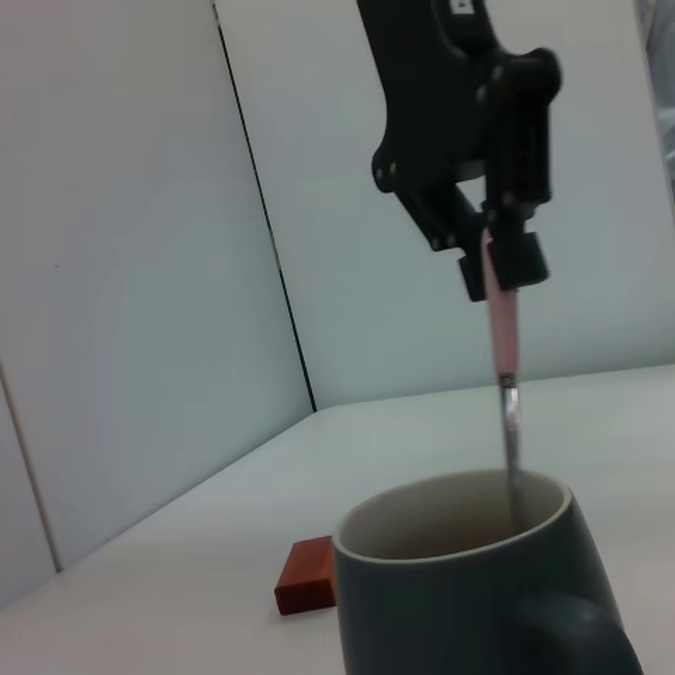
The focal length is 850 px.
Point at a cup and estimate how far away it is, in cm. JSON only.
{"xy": [453, 606], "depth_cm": 23.9}
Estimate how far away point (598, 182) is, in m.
0.777
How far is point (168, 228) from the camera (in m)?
0.775
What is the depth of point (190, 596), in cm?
50.4
